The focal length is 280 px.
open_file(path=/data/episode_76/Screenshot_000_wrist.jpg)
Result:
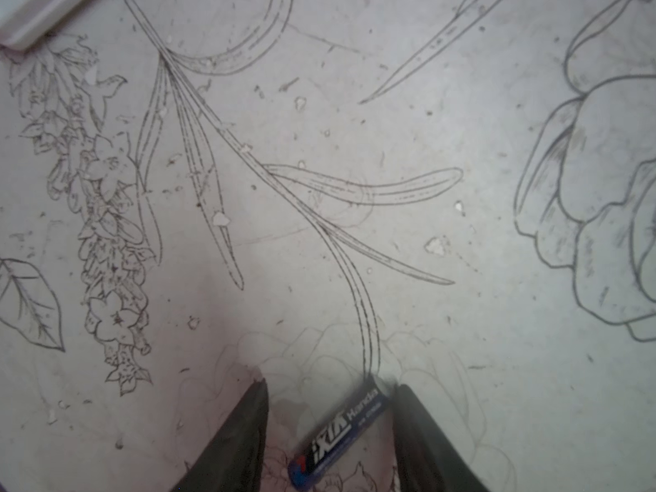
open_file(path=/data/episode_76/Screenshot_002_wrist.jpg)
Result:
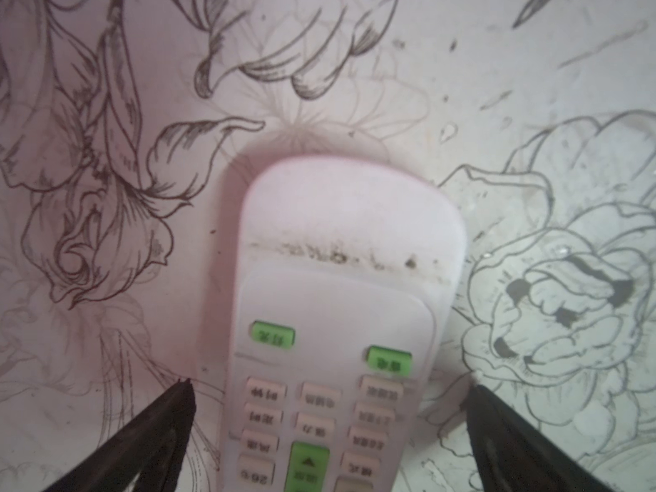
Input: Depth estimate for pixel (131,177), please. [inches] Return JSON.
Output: {"result_in": 3.3}
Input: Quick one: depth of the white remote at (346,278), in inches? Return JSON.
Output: {"result_in": 2.7}
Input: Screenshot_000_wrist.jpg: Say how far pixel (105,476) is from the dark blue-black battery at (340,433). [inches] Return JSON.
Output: {"result_in": 3.7}
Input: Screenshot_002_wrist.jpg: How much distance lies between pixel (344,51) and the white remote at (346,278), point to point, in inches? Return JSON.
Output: {"result_in": 2.1}
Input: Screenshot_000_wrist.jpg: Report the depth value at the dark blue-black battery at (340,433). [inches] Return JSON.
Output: {"result_in": 3.8}
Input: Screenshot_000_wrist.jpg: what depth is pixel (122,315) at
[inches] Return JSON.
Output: {"result_in": 4.2}
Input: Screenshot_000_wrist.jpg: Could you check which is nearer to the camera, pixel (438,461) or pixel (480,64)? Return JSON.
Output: {"result": "pixel (438,461)"}
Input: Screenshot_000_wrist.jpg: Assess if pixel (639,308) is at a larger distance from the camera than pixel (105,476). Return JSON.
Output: {"result": false}
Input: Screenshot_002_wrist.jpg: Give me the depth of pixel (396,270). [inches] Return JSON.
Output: {"result_in": 2.7}
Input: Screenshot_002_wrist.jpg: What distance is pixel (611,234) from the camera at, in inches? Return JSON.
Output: {"result_in": 3.1}
